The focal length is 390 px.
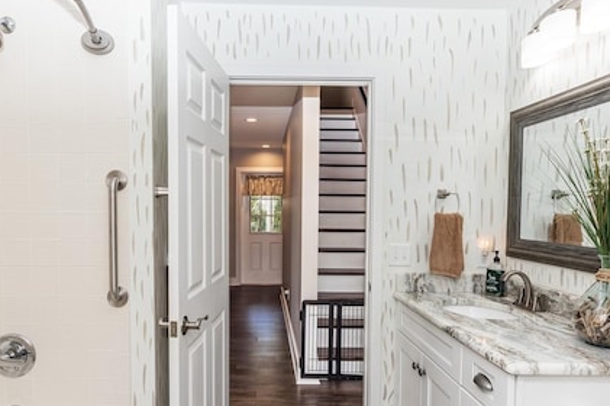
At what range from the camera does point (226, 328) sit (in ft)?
6.84

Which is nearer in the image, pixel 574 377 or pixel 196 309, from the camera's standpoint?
pixel 574 377

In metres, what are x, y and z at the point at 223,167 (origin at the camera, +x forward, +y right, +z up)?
(2.04, -0.42, 0.18)

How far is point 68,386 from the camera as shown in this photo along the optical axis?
153 cm

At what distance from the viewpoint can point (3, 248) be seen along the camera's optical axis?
154 cm

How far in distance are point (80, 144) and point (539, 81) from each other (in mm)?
2109

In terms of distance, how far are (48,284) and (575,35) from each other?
2.41 m

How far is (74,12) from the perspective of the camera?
1.59m

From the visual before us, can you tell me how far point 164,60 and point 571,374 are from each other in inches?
75.9

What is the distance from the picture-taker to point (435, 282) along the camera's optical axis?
2.24 m

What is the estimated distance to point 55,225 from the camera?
1.56 m

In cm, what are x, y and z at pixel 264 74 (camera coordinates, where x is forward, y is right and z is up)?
(219, -23, 69)

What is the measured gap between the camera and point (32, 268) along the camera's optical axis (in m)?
1.54

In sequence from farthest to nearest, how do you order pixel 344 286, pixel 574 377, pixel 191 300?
pixel 344 286
pixel 191 300
pixel 574 377

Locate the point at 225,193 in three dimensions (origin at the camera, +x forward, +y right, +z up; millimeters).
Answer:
(2039, -418, 43)

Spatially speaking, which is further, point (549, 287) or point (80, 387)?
point (549, 287)

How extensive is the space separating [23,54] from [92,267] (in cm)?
88

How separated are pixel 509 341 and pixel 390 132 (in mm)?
1274

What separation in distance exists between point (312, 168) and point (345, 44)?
1.30 m

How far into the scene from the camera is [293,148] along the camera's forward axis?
4483mm

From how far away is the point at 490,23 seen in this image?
90.5 inches

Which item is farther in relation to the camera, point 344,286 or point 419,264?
point 344,286

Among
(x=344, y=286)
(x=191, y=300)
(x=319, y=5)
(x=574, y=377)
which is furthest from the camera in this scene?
(x=344, y=286)
